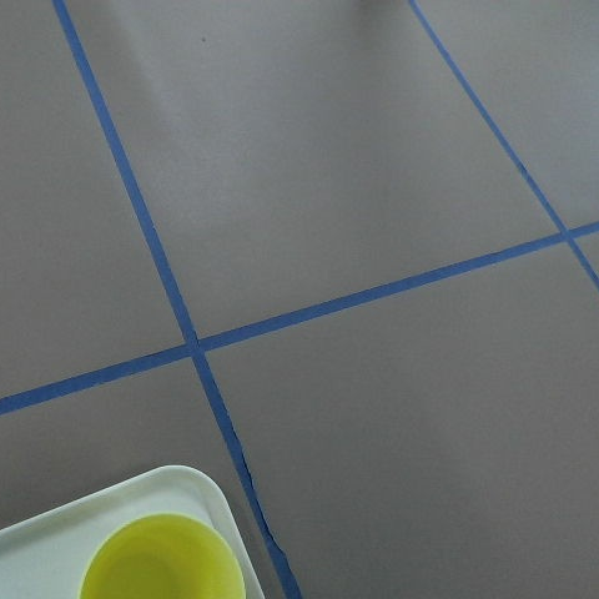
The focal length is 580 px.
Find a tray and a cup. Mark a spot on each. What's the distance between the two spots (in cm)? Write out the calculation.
Tray: at (38, 558), depth ≈ 32.4 cm
Cup: at (162, 555), depth ≈ 32.1 cm
Offset in the image plane ≈ 7.0 cm
Depth offset = 32.4 − 32.1 = 0.3 cm
Distance = √(offset in the image plane² + depth offset²) = √(7.0² + 0.3²) = 7.0 cm
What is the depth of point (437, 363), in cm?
45.9
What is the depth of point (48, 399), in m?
0.365
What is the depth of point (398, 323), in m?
0.465
